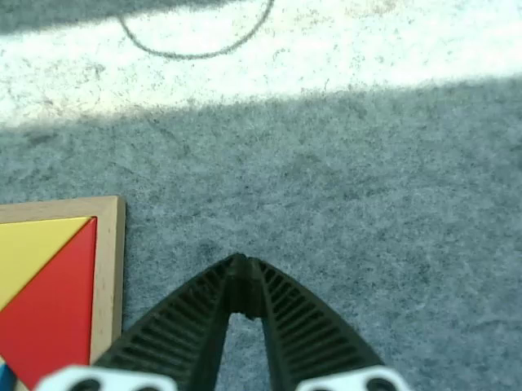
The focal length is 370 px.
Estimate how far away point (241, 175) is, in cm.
18.0
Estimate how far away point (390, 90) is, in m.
0.187
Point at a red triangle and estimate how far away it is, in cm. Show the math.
Pixel: (46, 321)
Edges: (11, 300), (91, 305)
Apparent size = √((91 − 11)² + (305 − 300)²) = 80 px
True size ≈ 3.7 cm
Depth = focal length × true size ÷ apparent size = 370 × 3.7 ÷ 80 = 17.1 cm
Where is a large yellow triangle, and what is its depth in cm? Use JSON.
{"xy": [29, 243], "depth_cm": 16.8}
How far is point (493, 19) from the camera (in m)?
0.193
